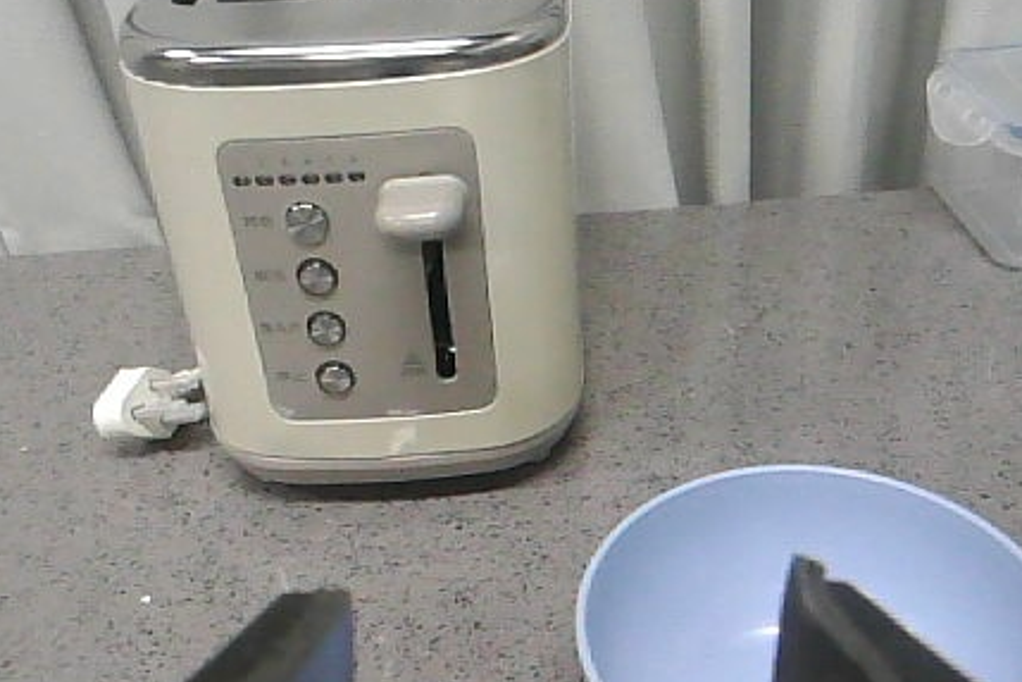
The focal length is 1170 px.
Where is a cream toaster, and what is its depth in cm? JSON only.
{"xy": [349, 65], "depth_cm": 36.0}
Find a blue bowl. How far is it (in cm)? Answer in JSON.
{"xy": [682, 590], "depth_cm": 37.3}
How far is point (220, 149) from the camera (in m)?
0.374
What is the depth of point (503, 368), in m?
0.429
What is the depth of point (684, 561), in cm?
37.4
